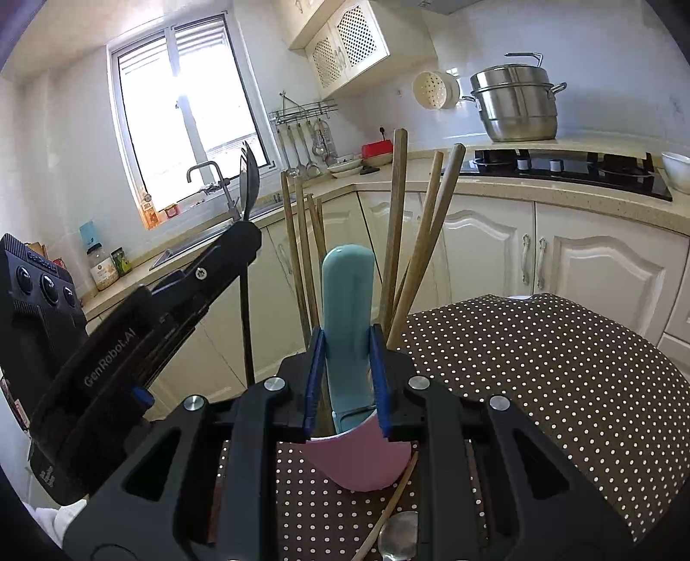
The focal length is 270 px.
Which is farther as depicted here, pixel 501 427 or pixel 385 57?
pixel 385 57

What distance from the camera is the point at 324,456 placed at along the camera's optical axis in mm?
121

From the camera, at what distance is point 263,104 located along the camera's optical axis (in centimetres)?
131.6

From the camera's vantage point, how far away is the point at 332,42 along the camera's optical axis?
3.410ft

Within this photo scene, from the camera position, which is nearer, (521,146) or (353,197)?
(521,146)

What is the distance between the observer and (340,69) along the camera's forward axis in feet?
3.669

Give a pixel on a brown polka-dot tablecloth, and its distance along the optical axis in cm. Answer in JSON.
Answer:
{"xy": [539, 367], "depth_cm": 20.7}

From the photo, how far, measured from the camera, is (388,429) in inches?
2.67

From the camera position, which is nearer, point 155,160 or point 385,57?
point 385,57

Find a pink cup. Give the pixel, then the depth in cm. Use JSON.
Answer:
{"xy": [360, 462], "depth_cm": 12.7}

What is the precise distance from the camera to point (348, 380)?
12.5 cm

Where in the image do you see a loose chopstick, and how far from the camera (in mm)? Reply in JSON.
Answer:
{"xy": [395, 496], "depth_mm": 145}

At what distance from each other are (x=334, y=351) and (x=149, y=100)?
183.6 centimetres

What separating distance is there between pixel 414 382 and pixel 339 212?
3.476ft

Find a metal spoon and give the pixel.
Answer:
(399,537)

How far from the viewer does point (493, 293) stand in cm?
67.6

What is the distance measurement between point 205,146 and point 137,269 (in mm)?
809

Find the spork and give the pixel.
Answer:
(248, 177)

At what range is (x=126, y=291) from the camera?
2.532 feet

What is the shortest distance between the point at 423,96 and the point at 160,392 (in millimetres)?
1875

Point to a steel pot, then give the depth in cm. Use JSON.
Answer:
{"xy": [515, 104], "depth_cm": 49.4}

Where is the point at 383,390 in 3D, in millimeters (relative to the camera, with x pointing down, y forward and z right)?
(39, 80, 12)

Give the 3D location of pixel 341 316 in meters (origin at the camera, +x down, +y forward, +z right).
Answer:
(0.020, 0.115, -0.002)
